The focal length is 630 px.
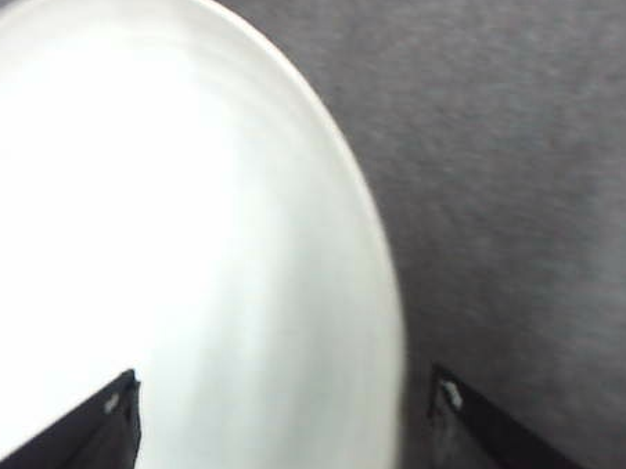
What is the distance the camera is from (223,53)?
176 mm

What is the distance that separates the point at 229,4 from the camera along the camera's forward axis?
180 millimetres

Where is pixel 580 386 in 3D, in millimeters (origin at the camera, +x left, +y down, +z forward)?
(-57, 32, 137)

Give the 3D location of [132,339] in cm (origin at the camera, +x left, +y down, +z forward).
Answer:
(5.7, 3.3, 19.6)

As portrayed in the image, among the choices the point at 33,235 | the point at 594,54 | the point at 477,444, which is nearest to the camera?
the point at 477,444

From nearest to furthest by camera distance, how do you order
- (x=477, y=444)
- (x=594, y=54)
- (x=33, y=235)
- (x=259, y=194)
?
(x=477, y=444), (x=594, y=54), (x=259, y=194), (x=33, y=235)

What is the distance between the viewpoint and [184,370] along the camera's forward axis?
0.18 meters

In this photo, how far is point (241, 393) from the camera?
17.3 cm

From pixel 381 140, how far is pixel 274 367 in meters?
0.07

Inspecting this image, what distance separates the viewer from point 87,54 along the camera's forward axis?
200 millimetres

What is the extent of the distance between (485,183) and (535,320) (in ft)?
0.11

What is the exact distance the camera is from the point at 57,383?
21.4cm

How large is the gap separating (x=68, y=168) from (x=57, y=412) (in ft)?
0.28

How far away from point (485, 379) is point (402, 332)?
0.02 m

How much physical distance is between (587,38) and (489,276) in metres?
0.05

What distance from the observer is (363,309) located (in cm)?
15.6

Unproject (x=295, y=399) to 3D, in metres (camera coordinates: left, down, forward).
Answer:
(0.005, 0.043, 0.164)

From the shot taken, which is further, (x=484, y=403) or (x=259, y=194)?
(x=259, y=194)

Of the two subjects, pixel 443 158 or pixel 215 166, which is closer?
pixel 443 158

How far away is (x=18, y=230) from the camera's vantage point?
0.735 feet

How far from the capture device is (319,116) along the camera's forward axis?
0.537ft

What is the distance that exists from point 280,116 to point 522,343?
8.2 cm

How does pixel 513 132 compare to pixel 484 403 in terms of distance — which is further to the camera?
pixel 513 132
